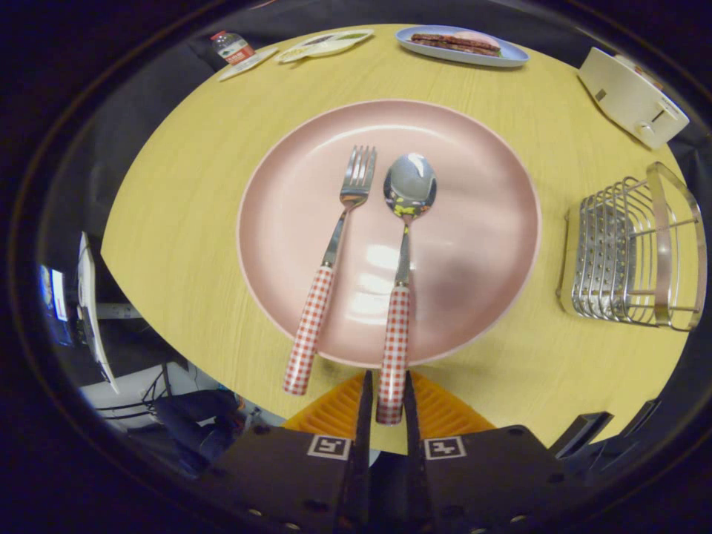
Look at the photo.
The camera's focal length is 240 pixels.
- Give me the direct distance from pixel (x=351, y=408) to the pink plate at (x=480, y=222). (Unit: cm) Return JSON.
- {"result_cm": 15.0}
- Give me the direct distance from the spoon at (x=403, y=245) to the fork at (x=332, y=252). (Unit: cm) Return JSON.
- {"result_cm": 4.5}
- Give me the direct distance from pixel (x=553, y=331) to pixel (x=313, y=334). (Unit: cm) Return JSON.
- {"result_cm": 16.6}
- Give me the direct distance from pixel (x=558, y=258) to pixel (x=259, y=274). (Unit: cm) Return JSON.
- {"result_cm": 21.8}
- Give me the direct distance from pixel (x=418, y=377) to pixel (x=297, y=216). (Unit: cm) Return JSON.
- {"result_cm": 14.9}
